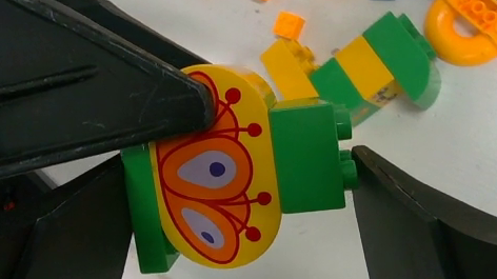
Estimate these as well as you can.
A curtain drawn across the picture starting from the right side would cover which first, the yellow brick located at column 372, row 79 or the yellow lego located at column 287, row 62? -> the yellow brick
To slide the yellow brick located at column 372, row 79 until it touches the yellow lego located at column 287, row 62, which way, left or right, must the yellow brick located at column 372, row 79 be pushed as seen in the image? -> left
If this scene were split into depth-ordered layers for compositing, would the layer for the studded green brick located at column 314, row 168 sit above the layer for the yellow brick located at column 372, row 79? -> yes
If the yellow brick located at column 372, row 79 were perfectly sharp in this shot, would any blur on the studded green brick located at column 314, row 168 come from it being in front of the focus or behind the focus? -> in front of the focus
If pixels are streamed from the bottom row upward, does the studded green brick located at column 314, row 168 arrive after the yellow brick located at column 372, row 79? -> no
